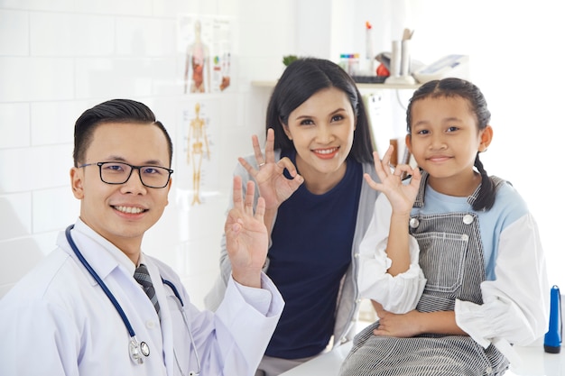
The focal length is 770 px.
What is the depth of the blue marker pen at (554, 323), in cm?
206.8
